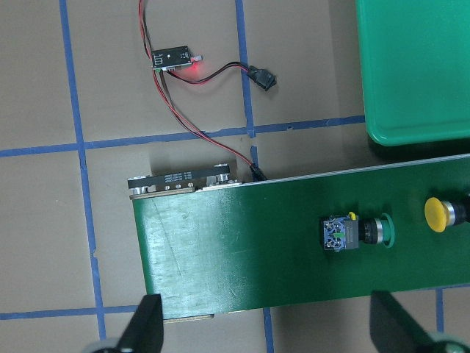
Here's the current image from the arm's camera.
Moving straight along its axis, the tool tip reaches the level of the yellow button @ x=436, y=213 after 22 centimeters.
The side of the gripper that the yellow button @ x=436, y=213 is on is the right.
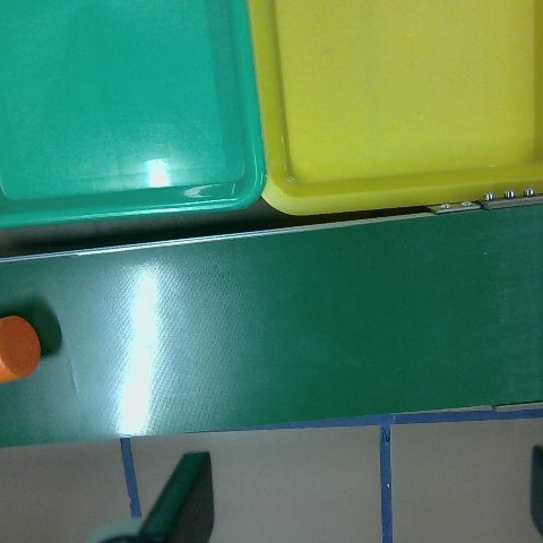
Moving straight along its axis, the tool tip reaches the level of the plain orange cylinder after 21 centimeters.
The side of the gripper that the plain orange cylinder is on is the left.
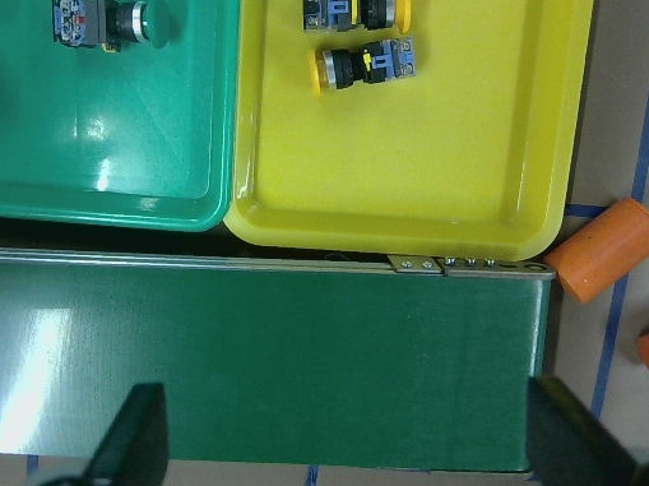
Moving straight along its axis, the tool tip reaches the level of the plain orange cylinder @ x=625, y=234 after 29 centimeters.
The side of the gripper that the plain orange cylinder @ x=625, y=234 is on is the right.
